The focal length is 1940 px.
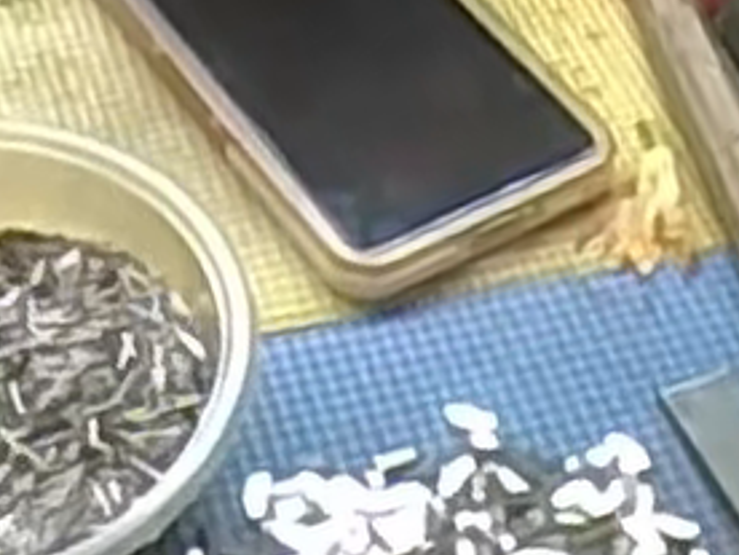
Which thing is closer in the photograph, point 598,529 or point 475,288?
point 598,529

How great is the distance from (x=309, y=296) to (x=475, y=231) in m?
0.040

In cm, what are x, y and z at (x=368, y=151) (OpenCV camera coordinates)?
(0.0, -2.9, 45.2)

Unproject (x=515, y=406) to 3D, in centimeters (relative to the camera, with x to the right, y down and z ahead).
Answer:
(3.1, 2.7, 41.4)

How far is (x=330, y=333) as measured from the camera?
0.428 metres

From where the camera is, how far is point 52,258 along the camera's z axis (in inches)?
15.86

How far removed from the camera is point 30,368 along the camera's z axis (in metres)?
0.383

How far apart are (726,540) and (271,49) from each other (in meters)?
0.167

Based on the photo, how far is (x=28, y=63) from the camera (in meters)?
0.480

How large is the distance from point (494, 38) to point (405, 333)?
8.8 cm

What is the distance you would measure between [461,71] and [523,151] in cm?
3.0

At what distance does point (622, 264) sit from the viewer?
17.48 inches

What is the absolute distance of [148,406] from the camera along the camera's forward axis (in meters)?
0.368

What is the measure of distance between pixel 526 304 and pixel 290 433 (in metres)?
0.066

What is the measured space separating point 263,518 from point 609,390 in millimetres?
81

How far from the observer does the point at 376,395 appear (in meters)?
0.414

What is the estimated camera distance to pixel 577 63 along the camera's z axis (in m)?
0.485

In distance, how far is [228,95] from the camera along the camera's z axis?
1.501 ft

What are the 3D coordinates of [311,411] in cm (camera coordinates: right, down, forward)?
(-1.2, 2.8, 40.9)
